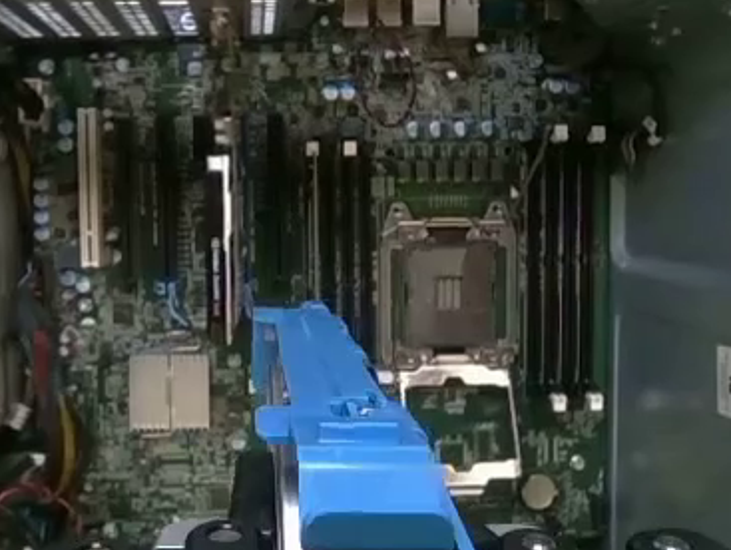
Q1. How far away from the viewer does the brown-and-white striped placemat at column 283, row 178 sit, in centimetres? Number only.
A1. Not in view

Q2. Along the viewing direction, how far away is the motherboard at column 327, row 216, in centimetres? Number only.
A2. 43.9

Q3. At what distance from the camera does the case at column 706, row 258 appear, in centimetres? Number only.
A3. 37.7

Q4. Estimate how far from the lens point column 361, row 76 is. Measure in centimetres. Number only.
A4. 43.6

Q5. Distance of point column 38, row 250 from the lens, in centimetres? Number only.
A5. 41.6

